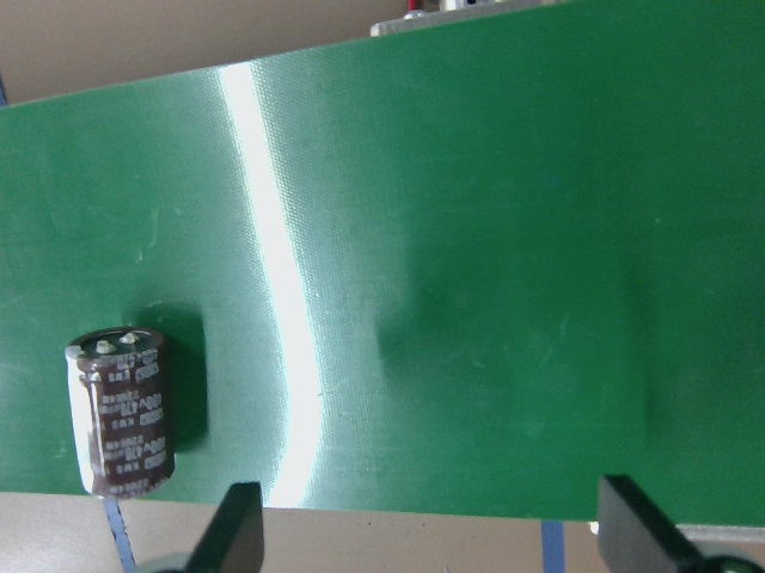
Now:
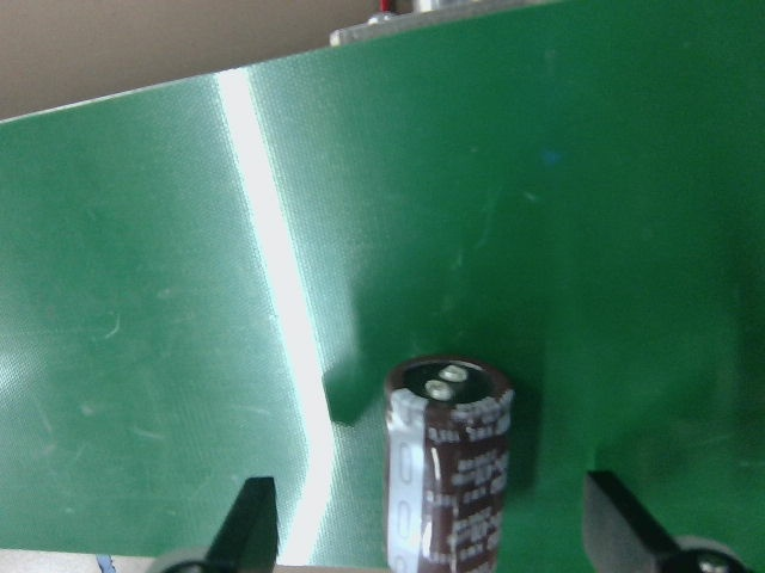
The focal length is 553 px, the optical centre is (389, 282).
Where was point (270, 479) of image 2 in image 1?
on the gripper
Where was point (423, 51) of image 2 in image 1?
[453, 43]
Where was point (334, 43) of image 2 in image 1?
[373, 34]
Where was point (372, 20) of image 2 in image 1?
[407, 16]
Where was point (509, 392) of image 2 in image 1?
moved
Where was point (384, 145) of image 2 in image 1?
[415, 123]
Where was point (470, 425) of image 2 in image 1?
moved
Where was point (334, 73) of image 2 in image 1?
[374, 59]
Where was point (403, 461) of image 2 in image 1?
moved
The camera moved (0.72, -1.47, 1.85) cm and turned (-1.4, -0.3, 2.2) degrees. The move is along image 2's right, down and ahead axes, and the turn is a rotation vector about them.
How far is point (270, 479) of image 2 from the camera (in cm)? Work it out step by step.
In image 1: it moves with the camera, so can't triangulate
Estimated depth ~ 14.4 cm
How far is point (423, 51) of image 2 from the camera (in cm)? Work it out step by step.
In image 1: (453, 43)
Lens distortion: small
Corrected for the turn = (453, 43) rotated by (1.4, 0.3, -2.2) degrees = (447, 24)
Parallax in y = 24 - 51 = -27 px
Pixels from centre = 24 - 282 = -258 px
Depth = (focal length * move down - pixels from centre * move ahead) / parallax = (553 * (-1.47) - (-258) * 1.85) / (-27) = (-812.91 - (-477.3)) / (-27) = -335.61 / (-27) = 12.4 cm
